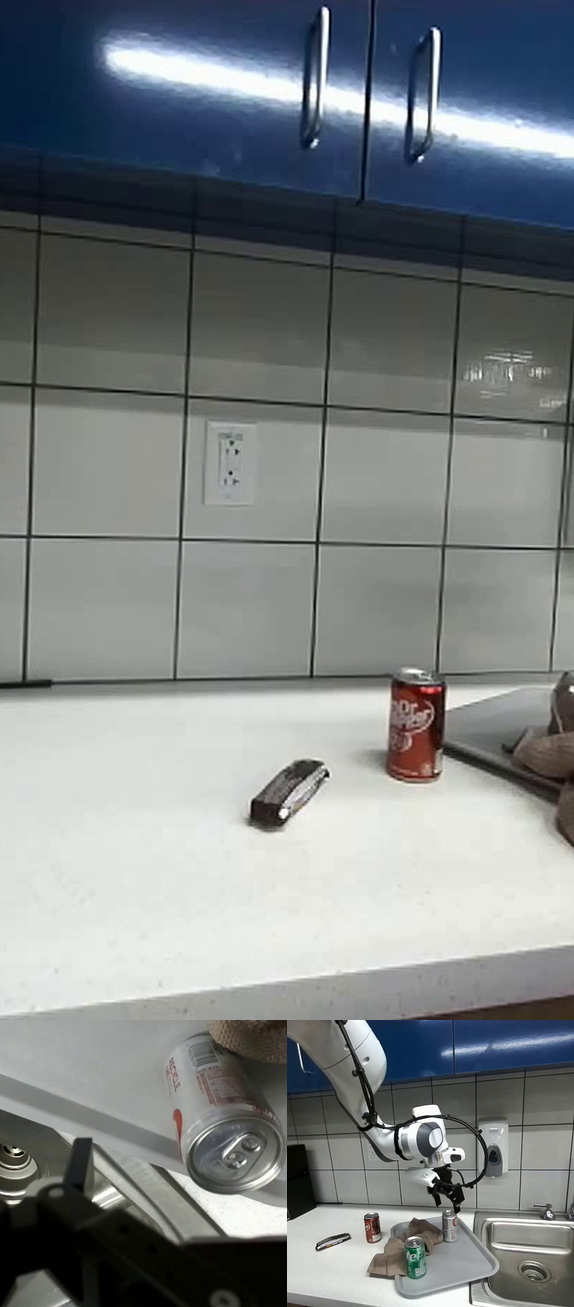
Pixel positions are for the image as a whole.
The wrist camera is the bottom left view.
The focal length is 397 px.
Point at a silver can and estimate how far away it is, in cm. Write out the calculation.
Location: (229, 1113)
Edges: (176, 1130), (264, 1098)
Size in the image = √((264 − 176)² + (1130 − 1098)²) = 94 px
True size ≈ 5.1 cm
Distance from the camera = focal length × true size / size in the image = 397 × 5.1 / 94 = 21.5 cm
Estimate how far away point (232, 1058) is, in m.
0.254
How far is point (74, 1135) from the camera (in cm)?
31.2
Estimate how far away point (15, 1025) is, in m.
0.278
